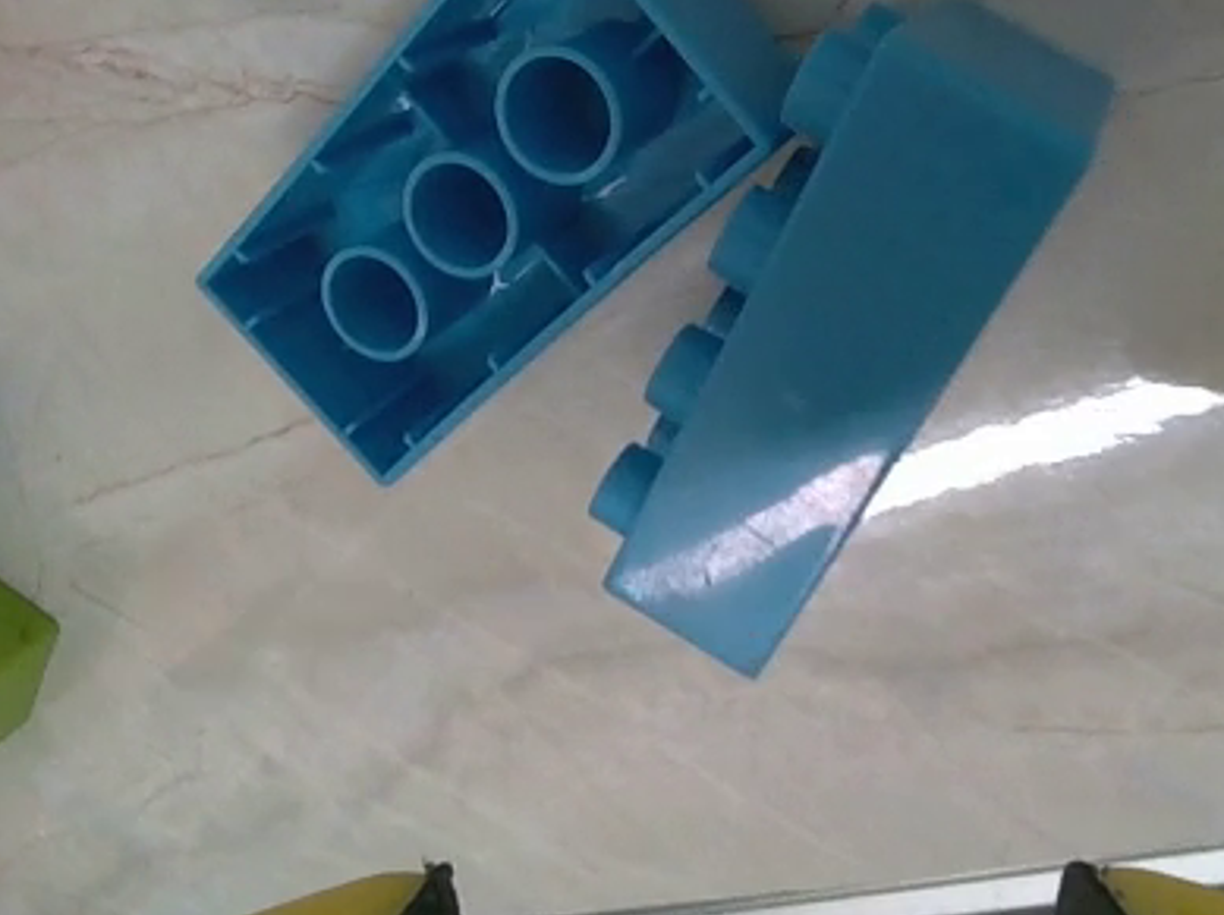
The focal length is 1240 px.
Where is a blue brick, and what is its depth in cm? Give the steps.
Location: (451, 161)
Opposite edges: (392, 47), (605, 295)
Size in the image = sqrt((605 - 392)^2 + (295 - 47)^2) = 327 px
Physical size: about 3.1 cm
Depth = focal length * physical size / size in the image = 1240 * 3.1 / 327 = 11.8 cm
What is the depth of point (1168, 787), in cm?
15.6
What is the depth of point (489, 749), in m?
0.19
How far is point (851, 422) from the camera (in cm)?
11.2
